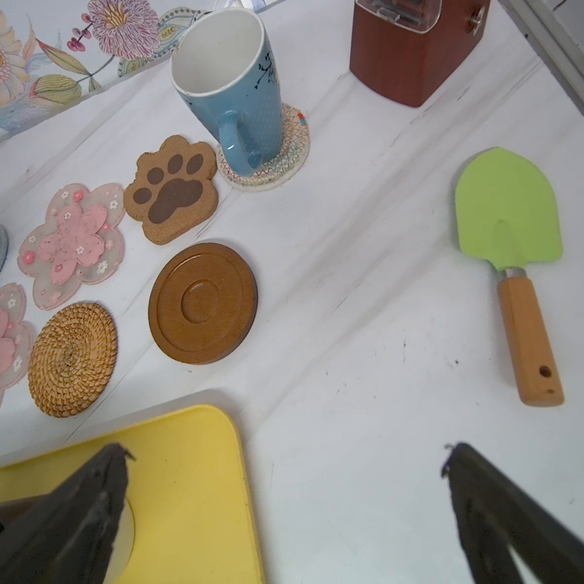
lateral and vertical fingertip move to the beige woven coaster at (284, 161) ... right 0.5 centimeters, up 3.4 centimeters
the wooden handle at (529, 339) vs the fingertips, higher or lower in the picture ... higher
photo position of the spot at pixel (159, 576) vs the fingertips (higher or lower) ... lower
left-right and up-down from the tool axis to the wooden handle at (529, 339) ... right 16.1 centimeters, down 4.1 centimeters
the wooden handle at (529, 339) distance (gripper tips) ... 19.8 centimeters
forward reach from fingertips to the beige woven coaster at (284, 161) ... 28.6 centimeters
